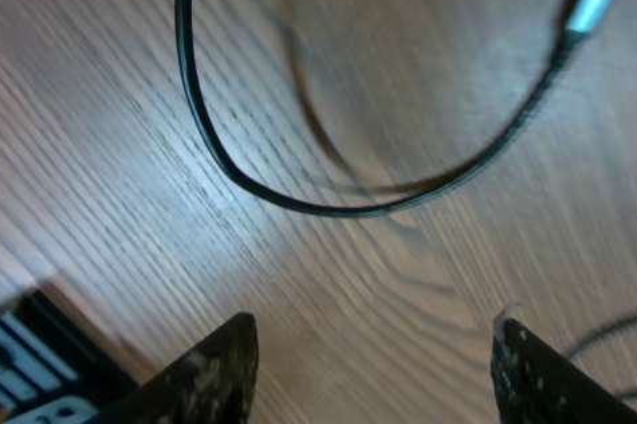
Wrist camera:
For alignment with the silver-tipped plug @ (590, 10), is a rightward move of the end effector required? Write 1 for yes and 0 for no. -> 1
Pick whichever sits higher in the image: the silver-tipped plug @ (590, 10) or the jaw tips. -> In the image, the silver-tipped plug @ (590, 10) appears higher than the jaw tips.
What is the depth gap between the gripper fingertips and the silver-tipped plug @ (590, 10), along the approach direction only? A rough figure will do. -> The fingertips would draw even with the silver-tipped plug @ (590, 10) after a forward move of 9 cm.
